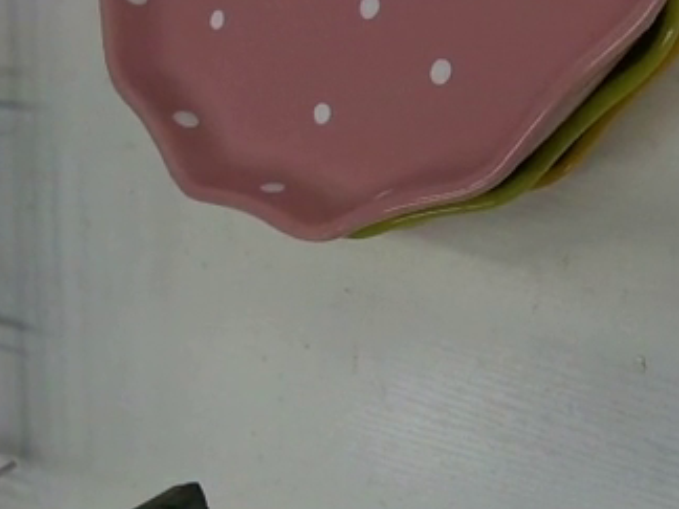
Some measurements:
Are you pointing at the maroon dotted plate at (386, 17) closely enough that the miss is under 2 centimetres?
Answer:
No.
Would moving the gripper 8 centimetres in its pointing direction leave it still before the maroon dotted plate?
Answer:
Yes.
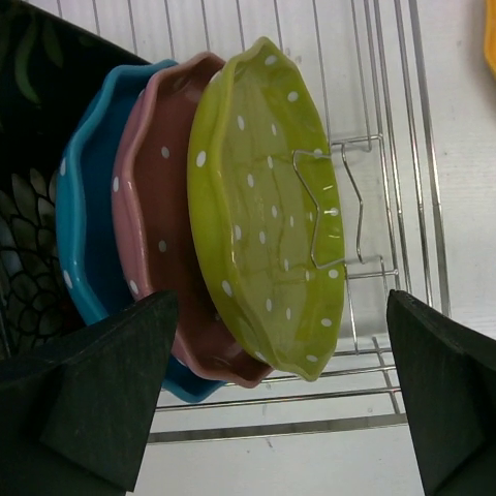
Are you pointing at the blue plate at (92, 207) closely enough that the miss is under 4 centimetres?
Answer:
No.
Would moving the gripper 7.1 centimetres in its pointing direction leave it still before the dark plate at (14, 207)?
Answer:
No.
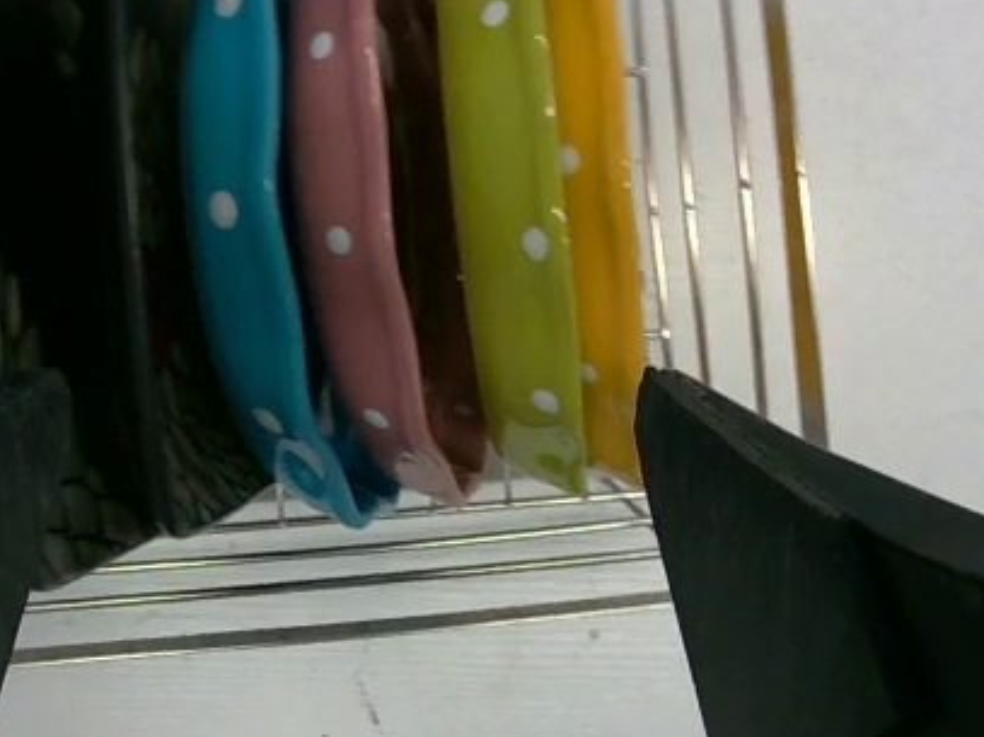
Are you pointing at the blue plate at (238, 175) closely enough that the miss is under 4.8 centimetres?
Answer:
Yes.
Would moving the gripper 17 centimetres in its pointing direction leave it still before the green plate at (506, 148)?
Answer:
No.
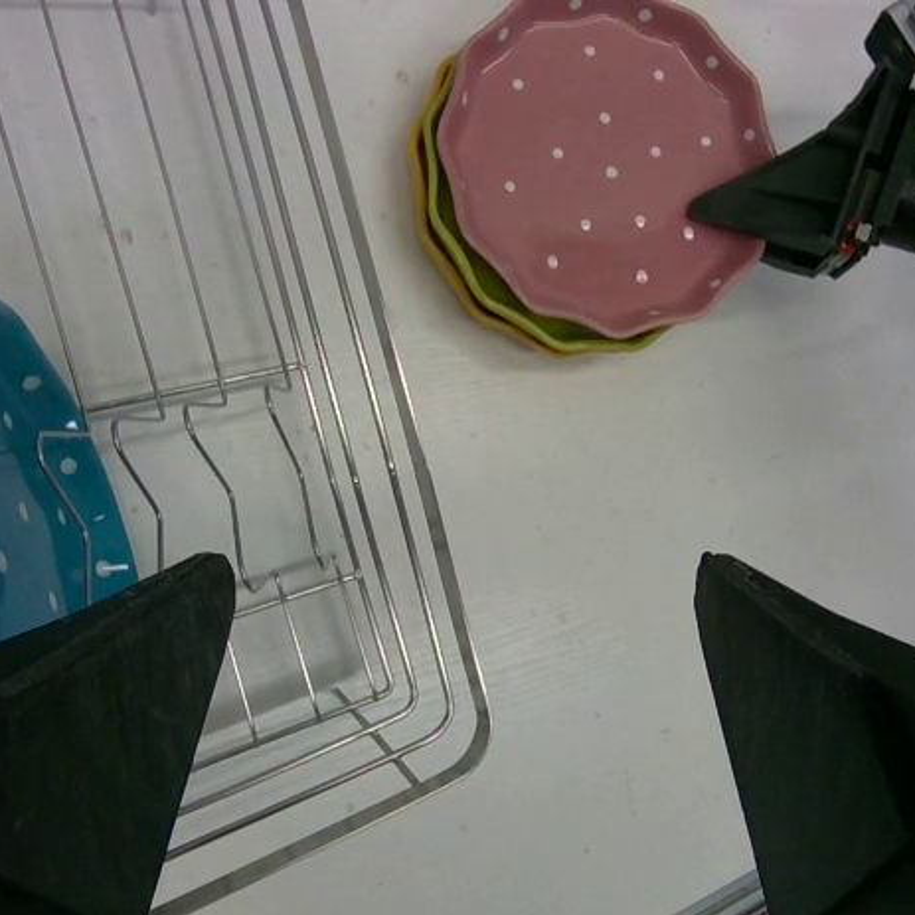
Would moving the gripper 50 centimetres in its pointing direction leave it still before the pink plate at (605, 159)?
Answer:
No.
